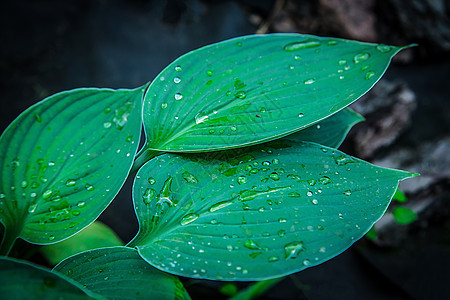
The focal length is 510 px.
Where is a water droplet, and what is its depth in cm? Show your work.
Location: (302, 45)
Opposite edges: (283, 48), (319, 42)
Size in the image = √((319 - 283)² + (48 - 42)²) = 36 px
Physical size ≈ 1.7 cm
Distance = focal length · physical size / size in the image = 510 · 1.7 / 36 = 24.1 cm
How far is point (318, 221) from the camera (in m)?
0.205
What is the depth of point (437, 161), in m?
0.361
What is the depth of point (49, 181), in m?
0.230
